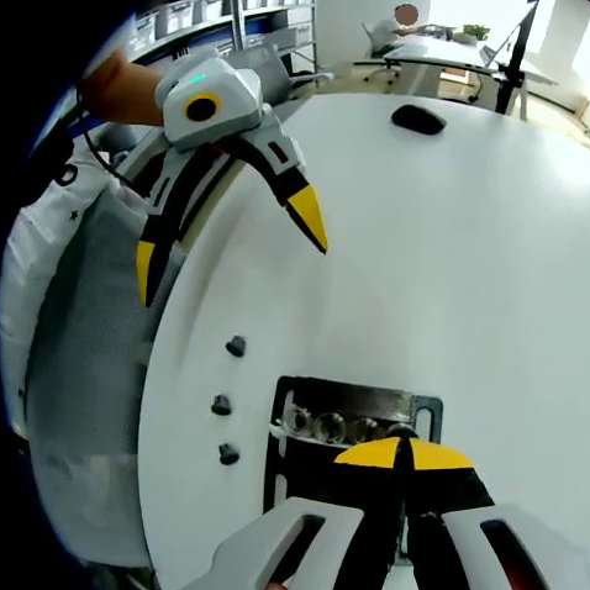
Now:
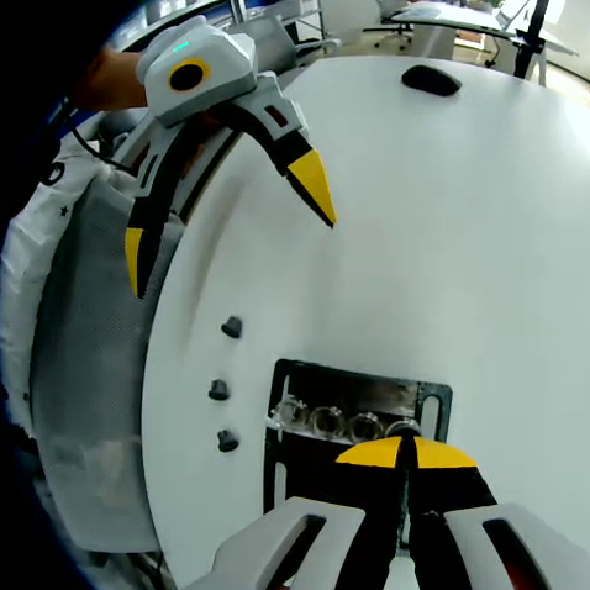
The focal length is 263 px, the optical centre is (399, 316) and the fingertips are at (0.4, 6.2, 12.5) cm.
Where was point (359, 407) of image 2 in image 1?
[359, 414]
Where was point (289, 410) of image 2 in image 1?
[293, 418]
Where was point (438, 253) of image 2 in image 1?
[423, 277]
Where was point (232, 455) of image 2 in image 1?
[233, 468]
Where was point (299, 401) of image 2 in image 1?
[304, 409]
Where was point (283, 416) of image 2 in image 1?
[288, 423]
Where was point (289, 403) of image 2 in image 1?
[295, 410]
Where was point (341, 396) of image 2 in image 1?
[342, 405]
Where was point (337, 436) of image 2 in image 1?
[338, 441]
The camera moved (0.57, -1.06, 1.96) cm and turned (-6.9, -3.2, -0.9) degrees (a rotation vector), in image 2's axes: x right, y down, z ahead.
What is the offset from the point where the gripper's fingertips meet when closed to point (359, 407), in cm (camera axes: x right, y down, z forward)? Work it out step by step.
Same point in image 1: (359, 414)
Lens distortion: small
With the camera's turn undone = (359, 414) rotated by (6.9, 3.2, 0.9) degrees = (374, 378)
Parallax in y = 378 − 407 = -29 px
Pixels from centre = 378 − 316 = 62 px
Depth = (focal length × move down − pixels from centre × move ahead) / parallax = (263 × (-1.06) − 62 × 1.96) / (-29) = (-278.78 − 121.52) / (-29) = -400.3 / (-29) = 13.8 cm
Right of the camera ≈ -2.2 cm
Down from the camera ≈ 5.0 cm
From the fingertips = (right, down, depth) − fingertips = (-2.2, 5.0, 13.8) − (0.4, 6.2, 12.5) = (-2.6, -1.2, 1.3) cm
Is that point where the fingertips would close? maybe
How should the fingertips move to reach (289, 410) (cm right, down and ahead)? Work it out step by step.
Same point in image 1: (293, 418)
Lens distortion: large, but it mostly cancels out here
With the camera's turn undone = (293, 418) rotated by (6.9, 3.2, 0.9) degrees = (312, 380)
Parallax in y = 380 − 410 = -30 px
Pixels from centre = 380 − 316 = 64 px
Depth = (focal length × move down − pixels from centre × move ahead) / parallax = (263 × (-1.06) − 64 × 1.96) / (-30) = (-278.78 − 125.44) / (-30) = -404.22 / (-30) = 13.5 cm
Right of the camera ≈ -6.3 cm
Down from the camera ≈ 5.4 cm
From the fingertips = (right, down, depth) − fingertips = (-6.3, 5.4, 13.5) − (0.4, 6.2, 12.5) = (-6.7, -0.8, 1.0) cm
Is that point where the fingertips would close? no
